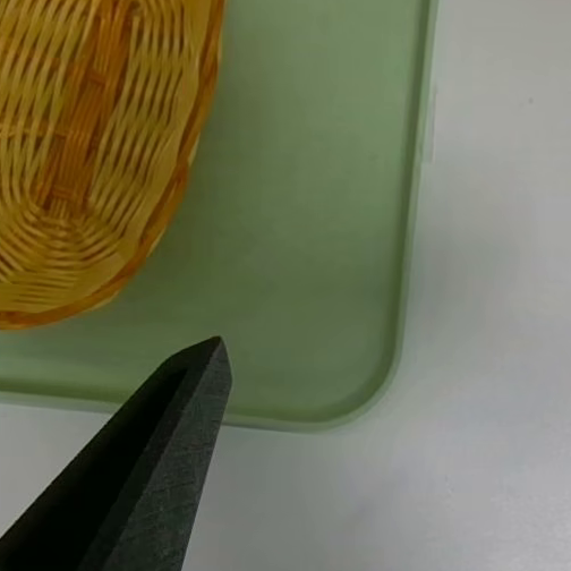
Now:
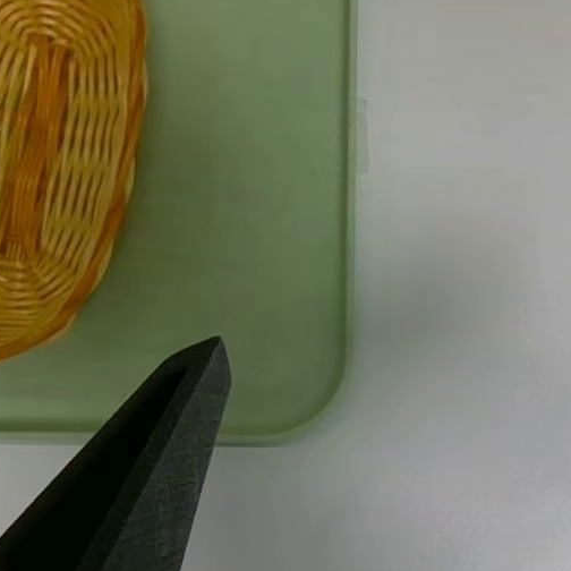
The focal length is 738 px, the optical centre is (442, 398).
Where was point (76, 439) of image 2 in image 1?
[107, 407]
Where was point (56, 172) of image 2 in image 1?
[110, 129]
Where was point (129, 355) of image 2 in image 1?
[169, 326]
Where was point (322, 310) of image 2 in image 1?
[372, 299]
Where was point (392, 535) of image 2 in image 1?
[423, 534]
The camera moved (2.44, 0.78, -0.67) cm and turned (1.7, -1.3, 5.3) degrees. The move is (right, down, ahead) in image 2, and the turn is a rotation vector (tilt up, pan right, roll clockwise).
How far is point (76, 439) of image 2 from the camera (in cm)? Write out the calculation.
In image 1: (107, 407)
Lens distortion: small
Without the rotation = (107, 407) rotated by (-1.7, 1.3, -5.3) degrees = (130, 459)
Disparity in x = 130 - 76 = 54 px
Pixels from centre = 130 - 442 = -312 px
Depth = (focal length * move right - pixels from centre * move ahead) / disparity = (738 * 2.44 - (-312) * (-0.67)) / 54 = (1800.72 - 209.04) / 54 = 1591.68 / 54 = 29.5 cm
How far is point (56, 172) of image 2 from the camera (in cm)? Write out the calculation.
In image 1: (110, 129)
Lens distortion: small
Without the rotation = (110, 129) rotated by (-1.7, 1.3, -5.3) degrees = (111, 186)
Disparity in x = 111 - 56 = 55 px
Pixels from centre = 111 - 442 = -331 px
Depth = (focal length * move right - pixels from centre * move ahead) / disparity = (738 * 2.44 - (-331) * (-0.67)) / 55 = (1800.72 - 221.77) / 55 = 1578.95 / 55 = 28.7 cm
